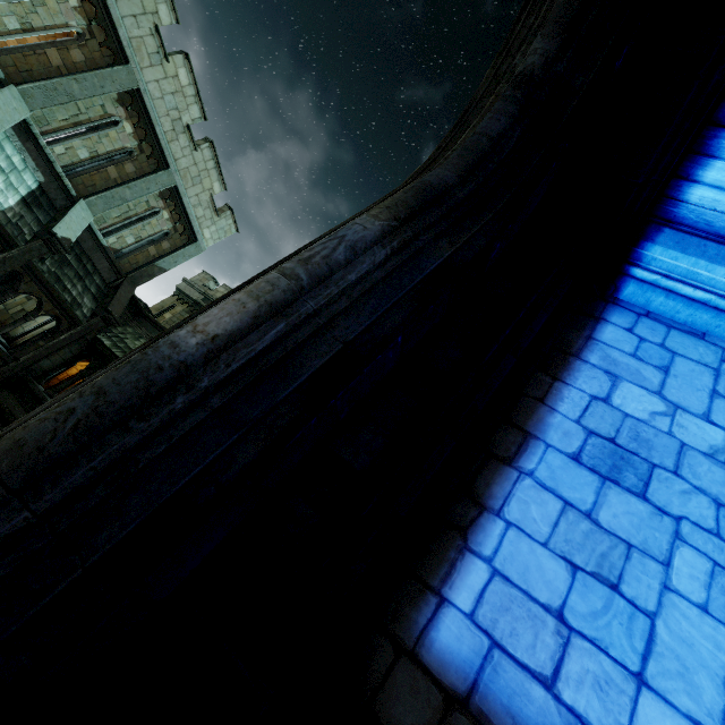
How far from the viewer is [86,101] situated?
11.5m

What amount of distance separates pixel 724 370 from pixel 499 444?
2.29 metres

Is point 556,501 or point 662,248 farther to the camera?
point 662,248

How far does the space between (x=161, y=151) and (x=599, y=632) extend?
17.5m

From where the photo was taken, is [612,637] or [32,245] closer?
[612,637]

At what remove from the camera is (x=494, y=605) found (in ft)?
6.88

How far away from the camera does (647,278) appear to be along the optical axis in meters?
3.52

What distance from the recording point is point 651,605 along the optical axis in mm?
2105

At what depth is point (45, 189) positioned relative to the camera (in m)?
11.7

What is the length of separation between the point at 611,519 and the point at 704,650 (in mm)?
715

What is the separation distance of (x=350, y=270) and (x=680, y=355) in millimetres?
3543

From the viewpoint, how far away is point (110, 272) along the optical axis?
47.7 ft

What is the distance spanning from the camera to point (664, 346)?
134 inches

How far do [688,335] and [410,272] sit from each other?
137 inches

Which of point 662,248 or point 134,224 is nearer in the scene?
point 662,248

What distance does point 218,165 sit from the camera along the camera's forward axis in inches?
615

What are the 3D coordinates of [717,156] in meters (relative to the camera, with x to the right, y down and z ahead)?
(3.22, -1.87, 3.29)

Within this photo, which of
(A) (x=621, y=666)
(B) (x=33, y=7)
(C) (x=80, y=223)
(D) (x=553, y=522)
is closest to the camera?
(A) (x=621, y=666)

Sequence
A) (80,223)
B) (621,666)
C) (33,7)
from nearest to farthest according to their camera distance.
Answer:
(621,666) < (33,7) < (80,223)

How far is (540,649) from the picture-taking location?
197 centimetres

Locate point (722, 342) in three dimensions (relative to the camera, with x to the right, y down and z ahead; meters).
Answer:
(3.40, -0.19, 3.43)

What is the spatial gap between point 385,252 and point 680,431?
113 inches

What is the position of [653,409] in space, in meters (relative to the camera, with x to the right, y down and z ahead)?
(2.36, 0.38, 2.95)
